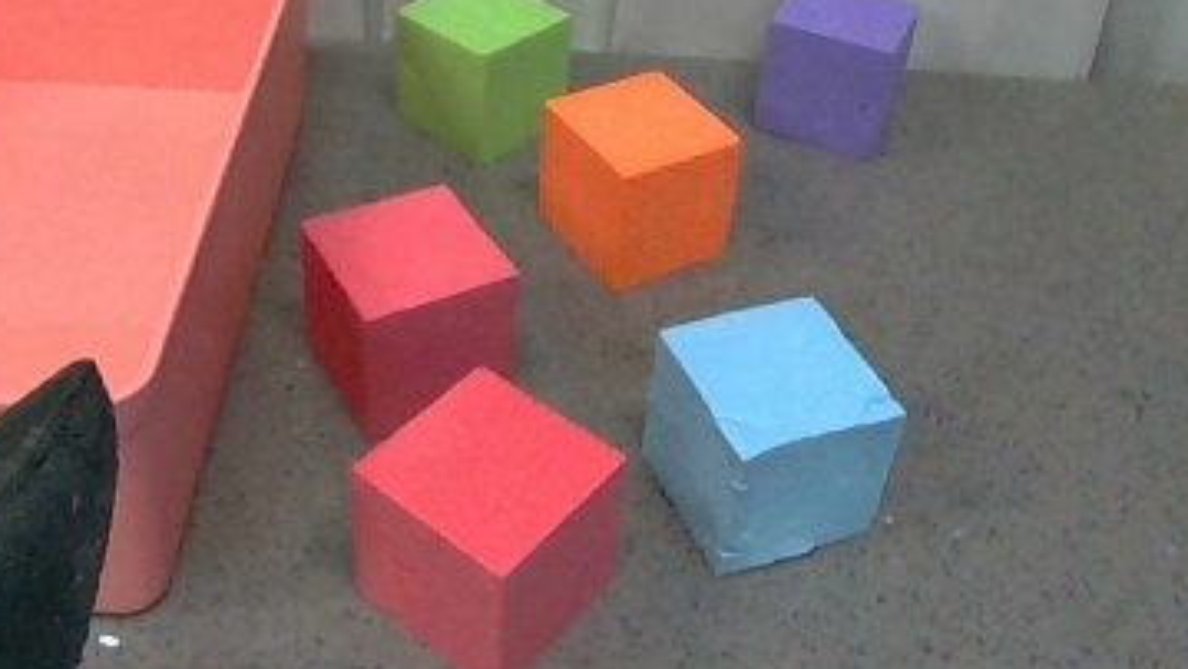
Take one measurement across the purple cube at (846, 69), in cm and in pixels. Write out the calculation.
Real size ≈ 6.8 cm
Edge pixels: (764, 49), (902, 84)
Size in the image = √((902 − 764)² + (84 − 49)²) = 142 px
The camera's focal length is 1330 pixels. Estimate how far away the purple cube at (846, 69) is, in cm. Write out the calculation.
Depth = focal length × real size / size in the image = 1330 × 6.8 / 142 = 63.7 cm
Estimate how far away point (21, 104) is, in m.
0.65
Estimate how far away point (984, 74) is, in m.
0.73
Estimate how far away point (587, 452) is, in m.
0.40
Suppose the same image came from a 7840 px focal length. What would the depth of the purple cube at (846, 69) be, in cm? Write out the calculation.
Depth = focal length × real size / size in the image = 7840 × 6.8 / 142 = 375.4 cm
